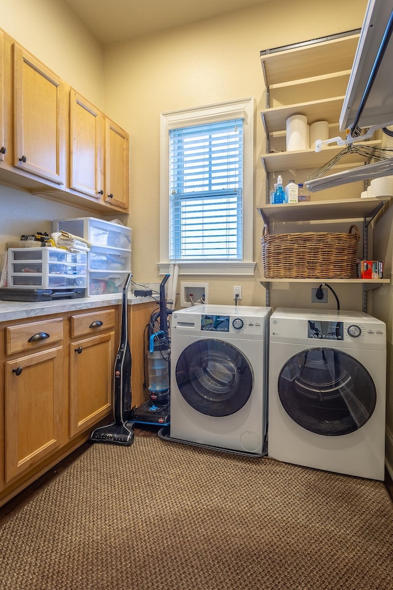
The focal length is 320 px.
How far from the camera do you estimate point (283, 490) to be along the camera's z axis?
1.63 meters

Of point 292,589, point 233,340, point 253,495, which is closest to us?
point 292,589

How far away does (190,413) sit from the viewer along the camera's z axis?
2037 mm

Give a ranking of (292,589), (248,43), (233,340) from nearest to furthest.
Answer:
(292,589), (233,340), (248,43)

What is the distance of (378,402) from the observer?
5.48ft

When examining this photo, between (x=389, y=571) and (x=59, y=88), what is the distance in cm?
300

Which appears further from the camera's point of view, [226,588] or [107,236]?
[107,236]

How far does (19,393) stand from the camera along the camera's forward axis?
4.81ft

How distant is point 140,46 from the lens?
114 inches

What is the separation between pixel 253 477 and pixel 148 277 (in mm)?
1804

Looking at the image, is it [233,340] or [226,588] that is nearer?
[226,588]

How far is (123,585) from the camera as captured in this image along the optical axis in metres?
1.12

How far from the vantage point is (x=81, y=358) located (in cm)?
189

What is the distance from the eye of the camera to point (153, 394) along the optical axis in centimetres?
240

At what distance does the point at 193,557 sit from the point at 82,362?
1.13 meters

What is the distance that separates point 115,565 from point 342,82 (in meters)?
3.05

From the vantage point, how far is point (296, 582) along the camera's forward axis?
1135 millimetres

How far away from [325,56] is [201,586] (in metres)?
2.88

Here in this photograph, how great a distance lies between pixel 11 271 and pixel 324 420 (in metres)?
2.04

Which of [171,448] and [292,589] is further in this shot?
[171,448]

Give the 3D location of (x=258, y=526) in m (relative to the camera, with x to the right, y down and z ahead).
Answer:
(0.27, 1.00, 1.39)

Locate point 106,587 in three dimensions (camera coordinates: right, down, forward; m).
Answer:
(-0.31, 1.01, 1.11)

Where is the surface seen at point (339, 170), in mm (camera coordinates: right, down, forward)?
(1040, -906, 2334)
